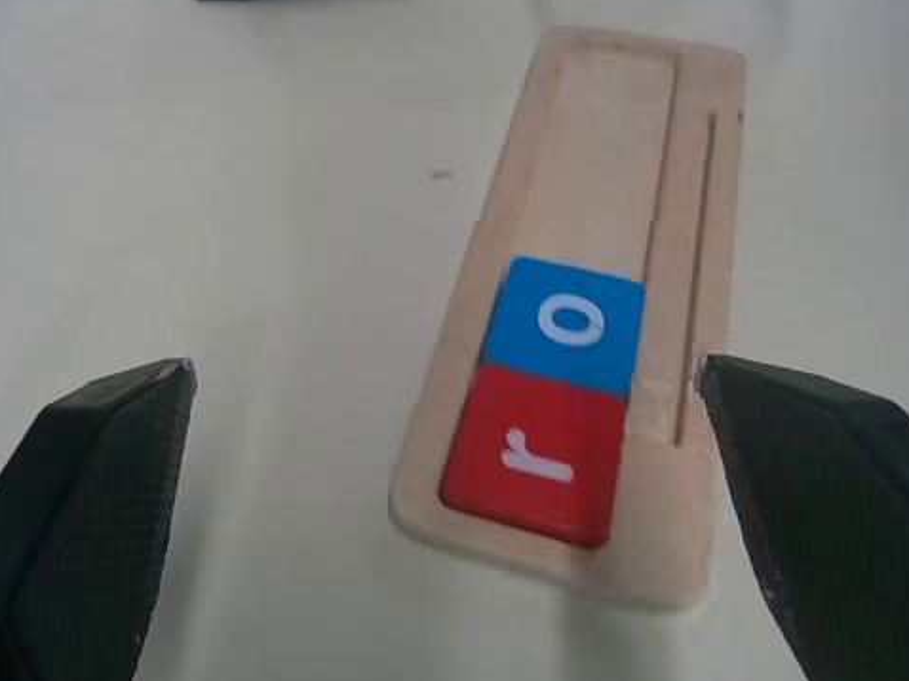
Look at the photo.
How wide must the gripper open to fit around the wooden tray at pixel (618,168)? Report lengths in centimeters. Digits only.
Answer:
5.8
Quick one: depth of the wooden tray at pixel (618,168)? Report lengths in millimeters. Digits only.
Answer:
188
